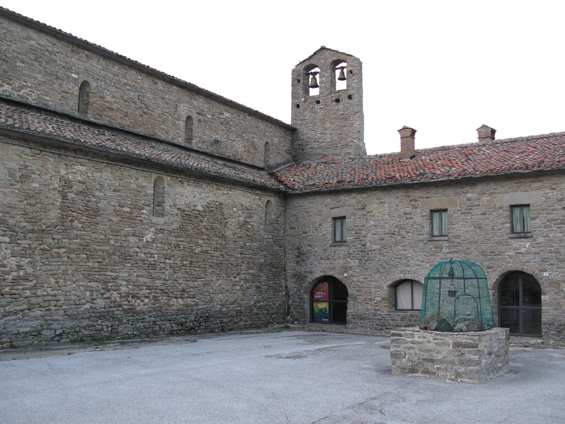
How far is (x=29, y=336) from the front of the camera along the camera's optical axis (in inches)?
520

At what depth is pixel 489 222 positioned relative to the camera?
56.8 feet

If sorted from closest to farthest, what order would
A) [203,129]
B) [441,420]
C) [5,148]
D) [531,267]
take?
[441,420] < [5,148] < [531,267] < [203,129]

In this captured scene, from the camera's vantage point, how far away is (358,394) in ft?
28.6

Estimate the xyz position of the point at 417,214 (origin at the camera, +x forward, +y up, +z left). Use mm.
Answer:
(18617, -78, -4650)

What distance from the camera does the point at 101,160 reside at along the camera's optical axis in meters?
15.2

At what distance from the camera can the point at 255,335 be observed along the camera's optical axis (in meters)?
17.9

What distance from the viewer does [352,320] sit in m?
19.6

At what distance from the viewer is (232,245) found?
753 inches

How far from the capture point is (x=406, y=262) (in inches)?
734

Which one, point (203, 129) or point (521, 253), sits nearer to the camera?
point (521, 253)

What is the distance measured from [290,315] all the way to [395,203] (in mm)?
6076

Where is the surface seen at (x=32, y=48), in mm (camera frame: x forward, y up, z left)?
(15875, 4772, 7298)

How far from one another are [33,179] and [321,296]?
11.4 m

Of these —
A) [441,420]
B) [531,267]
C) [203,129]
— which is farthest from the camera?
[203,129]

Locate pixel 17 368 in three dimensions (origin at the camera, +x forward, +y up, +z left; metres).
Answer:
(10.53, -3.02, 5.12)

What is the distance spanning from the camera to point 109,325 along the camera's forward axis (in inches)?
590

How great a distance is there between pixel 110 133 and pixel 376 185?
9.07 meters

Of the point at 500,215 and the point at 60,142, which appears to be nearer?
the point at 60,142

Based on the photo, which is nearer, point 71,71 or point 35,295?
point 35,295

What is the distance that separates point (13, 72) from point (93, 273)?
612cm

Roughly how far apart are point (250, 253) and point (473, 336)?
36.8 ft

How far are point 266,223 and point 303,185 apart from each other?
211 cm
